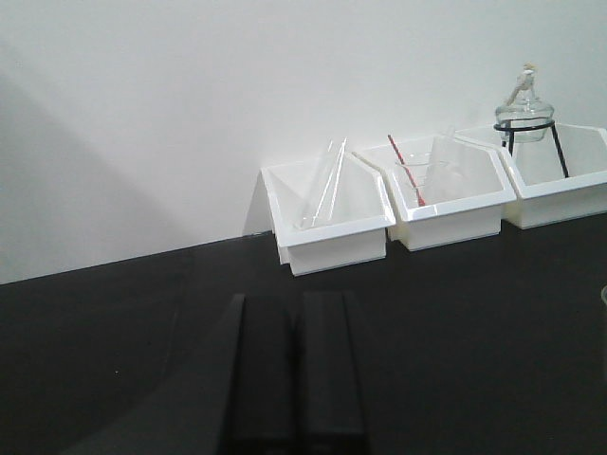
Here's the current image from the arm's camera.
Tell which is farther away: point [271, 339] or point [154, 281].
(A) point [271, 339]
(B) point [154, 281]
B
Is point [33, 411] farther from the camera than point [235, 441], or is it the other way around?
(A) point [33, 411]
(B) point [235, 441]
A
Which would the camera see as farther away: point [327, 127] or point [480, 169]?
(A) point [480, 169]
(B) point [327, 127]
B
